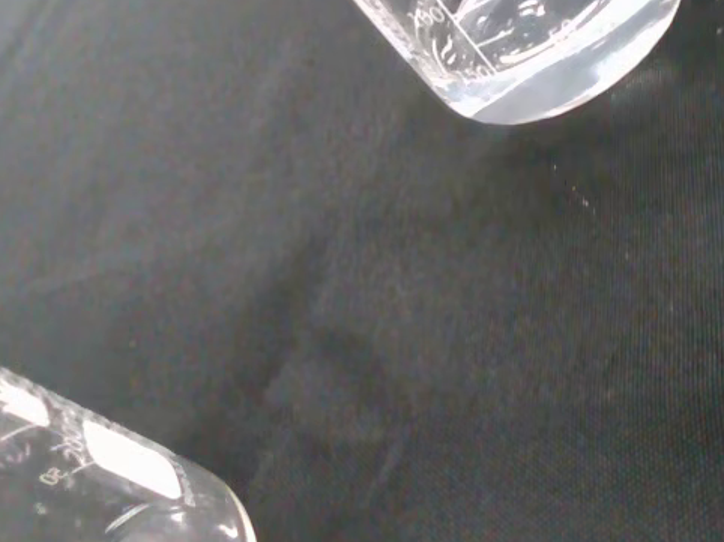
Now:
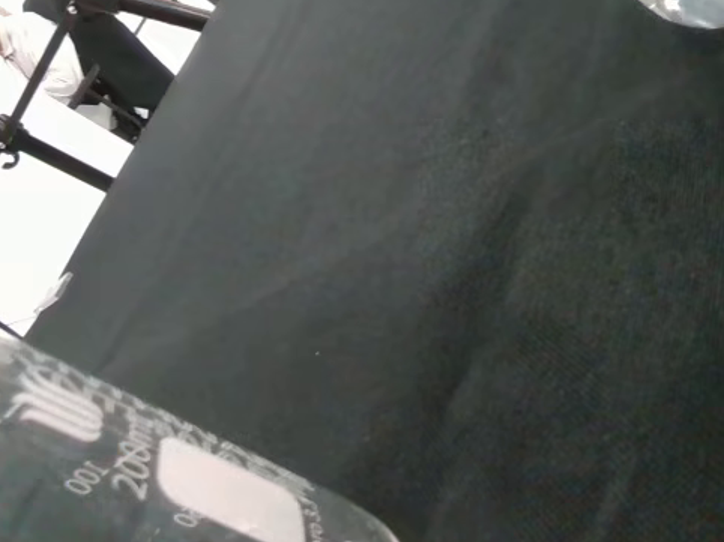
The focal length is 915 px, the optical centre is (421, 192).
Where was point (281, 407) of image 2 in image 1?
[97, 385]
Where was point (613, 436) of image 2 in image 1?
[394, 416]
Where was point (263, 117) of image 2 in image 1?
[33, 98]
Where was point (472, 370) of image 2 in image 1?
[284, 365]
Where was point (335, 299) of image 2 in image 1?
[146, 295]
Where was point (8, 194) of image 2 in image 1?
out of view
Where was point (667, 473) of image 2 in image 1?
[429, 440]
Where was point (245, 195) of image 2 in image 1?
[22, 179]
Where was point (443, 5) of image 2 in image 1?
[238, 39]
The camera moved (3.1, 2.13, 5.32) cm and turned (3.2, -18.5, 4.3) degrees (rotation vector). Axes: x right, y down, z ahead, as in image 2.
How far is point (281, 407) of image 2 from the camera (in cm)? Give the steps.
In image 1: (97, 385)
Lens distortion: small
With the camera's turn undone = (97, 385) rotated by (-3.2, 18.5, -4.3) degrees = (419, 439)
Parallax in x = 419 − 281 = 138 px
Pixels from centre = 419 − 421 = -2 px
Depth = (focal length × move right − pixels from centre × move ahead) ÷ parallax = (915 × 3.1 − (-2) × 5.32) ÷ 138 = (2836.5 − (-10.64)) ÷ 138 = 2847.14 ÷ 138 = 20.6 cm
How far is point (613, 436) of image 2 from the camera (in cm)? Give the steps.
In image 1: (394, 416)
Lens distortion: small
With the camera's turn undone = (394, 416) rotated by (-3.2, 18.5, -4.3) degrees = (720, 473)
Parallax in x = 720 − 613 = 107 px
Pixels from centre = 720 − 421 = 299 px
Depth = (focal length × move right − pixels from centre × move ahead) ÷ parallax = (915 × 3.1 − 299 × 5.32) ÷ 107 = (2836.5 − 1590.68) ÷ 107 = 1245.82 ÷ 107 = 11.6 cm
